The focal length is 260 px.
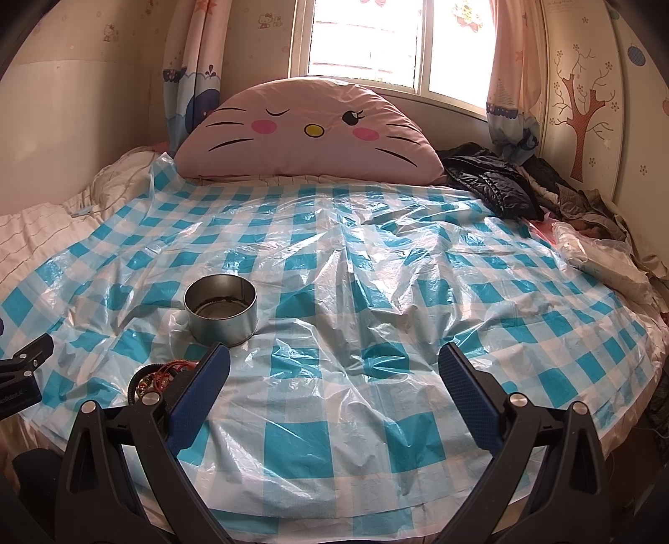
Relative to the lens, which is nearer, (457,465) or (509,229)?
(457,465)

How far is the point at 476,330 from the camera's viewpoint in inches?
11.98

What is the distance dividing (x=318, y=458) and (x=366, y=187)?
2.728 feet

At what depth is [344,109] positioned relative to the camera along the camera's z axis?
86.0 cm

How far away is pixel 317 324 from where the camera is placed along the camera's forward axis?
33.6cm

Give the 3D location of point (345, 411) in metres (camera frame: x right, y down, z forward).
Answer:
(0.012, 0.132, 0.219)

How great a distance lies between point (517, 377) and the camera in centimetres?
23.1

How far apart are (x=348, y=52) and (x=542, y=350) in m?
1.549

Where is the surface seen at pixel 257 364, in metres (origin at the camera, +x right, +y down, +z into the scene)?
(-0.086, 0.105, 0.273)

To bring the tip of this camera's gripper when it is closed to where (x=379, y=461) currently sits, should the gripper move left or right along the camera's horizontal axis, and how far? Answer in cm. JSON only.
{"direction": "right", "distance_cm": 3.9}

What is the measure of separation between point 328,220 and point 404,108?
2.911ft

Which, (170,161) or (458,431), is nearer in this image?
(458,431)

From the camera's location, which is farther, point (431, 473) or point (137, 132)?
point (137, 132)

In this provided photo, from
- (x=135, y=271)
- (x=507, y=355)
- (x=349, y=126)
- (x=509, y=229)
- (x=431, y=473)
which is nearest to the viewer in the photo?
(x=431, y=473)

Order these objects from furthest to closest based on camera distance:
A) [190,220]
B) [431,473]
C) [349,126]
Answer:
[349,126] > [190,220] > [431,473]

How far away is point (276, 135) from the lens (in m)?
0.857

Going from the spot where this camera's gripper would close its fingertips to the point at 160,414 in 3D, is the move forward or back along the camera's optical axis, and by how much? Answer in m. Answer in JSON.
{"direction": "back", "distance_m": 0.071}

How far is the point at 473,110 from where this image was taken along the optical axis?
3.570ft

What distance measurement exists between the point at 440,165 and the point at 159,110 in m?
1.401

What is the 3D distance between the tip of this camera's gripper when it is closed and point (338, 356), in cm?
18.2

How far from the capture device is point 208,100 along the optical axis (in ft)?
2.749

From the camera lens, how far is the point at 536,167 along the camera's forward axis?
96.2cm

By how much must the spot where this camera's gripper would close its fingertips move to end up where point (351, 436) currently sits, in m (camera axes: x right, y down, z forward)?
(0.016, 0.109, 0.066)

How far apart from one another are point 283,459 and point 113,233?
0.641m

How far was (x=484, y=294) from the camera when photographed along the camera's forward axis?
1.273 feet

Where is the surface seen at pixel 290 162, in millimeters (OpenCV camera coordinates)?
(-159, -418, 906)

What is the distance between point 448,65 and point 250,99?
1.101 metres
